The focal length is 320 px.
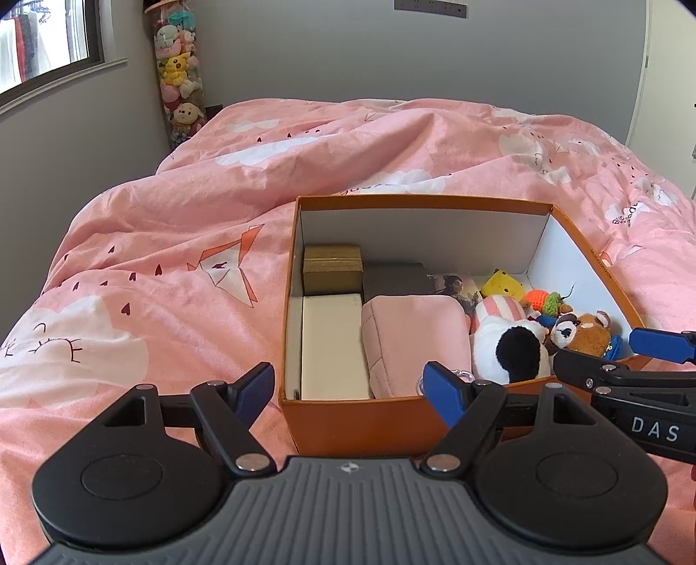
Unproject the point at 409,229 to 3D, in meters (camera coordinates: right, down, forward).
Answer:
(0.065, -0.067, 0.345)

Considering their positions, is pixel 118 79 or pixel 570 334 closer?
pixel 570 334

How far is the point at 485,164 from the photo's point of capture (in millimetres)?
469

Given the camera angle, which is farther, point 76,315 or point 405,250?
point 405,250

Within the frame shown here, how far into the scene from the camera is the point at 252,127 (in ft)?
2.44

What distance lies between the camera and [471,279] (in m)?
0.36

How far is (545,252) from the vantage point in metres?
0.35

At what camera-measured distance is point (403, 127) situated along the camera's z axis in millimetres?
501

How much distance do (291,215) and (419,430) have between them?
0.35 metres

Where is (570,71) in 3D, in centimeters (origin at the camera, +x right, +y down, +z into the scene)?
(148.3, -146.8, 140.2)

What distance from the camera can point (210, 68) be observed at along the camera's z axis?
154.5 centimetres

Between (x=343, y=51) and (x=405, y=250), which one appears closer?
(x=405, y=250)

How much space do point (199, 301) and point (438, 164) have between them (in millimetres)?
414

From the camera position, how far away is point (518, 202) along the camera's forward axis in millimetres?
324

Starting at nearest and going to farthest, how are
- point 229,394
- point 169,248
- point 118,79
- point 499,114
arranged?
1. point 229,394
2. point 169,248
3. point 499,114
4. point 118,79

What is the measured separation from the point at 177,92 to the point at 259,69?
0.52 metres

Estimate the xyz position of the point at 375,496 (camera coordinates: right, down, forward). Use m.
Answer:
(0.005, 0.038, 0.051)

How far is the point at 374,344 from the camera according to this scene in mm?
256

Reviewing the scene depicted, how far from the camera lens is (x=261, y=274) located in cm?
37.6

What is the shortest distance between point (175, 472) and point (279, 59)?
2100 millimetres

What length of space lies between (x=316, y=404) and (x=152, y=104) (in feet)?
6.88

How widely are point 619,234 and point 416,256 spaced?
472 mm

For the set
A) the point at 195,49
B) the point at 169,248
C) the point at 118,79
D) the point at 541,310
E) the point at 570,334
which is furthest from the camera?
the point at 195,49
